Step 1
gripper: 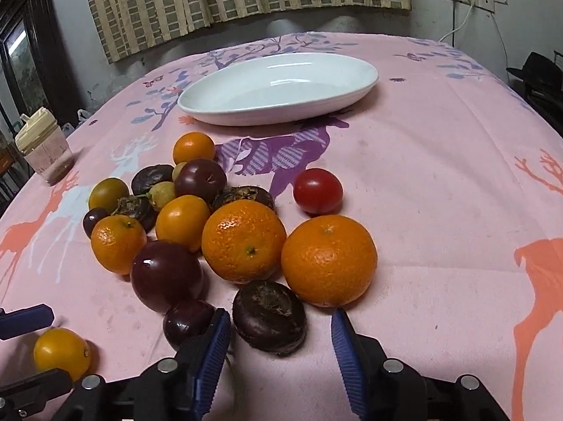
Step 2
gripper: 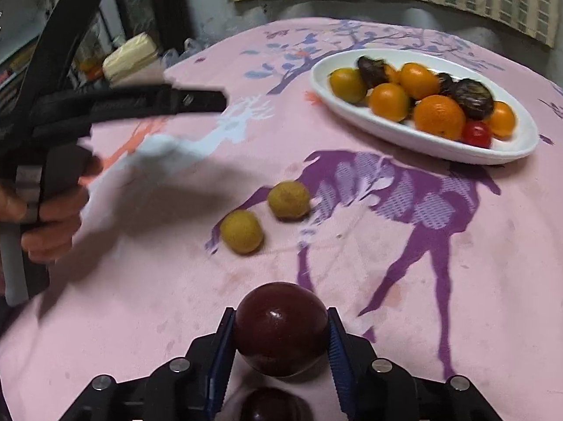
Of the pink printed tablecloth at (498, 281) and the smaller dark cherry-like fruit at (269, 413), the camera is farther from the pink printed tablecloth.
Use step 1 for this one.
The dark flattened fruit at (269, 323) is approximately 3.5cm in width.
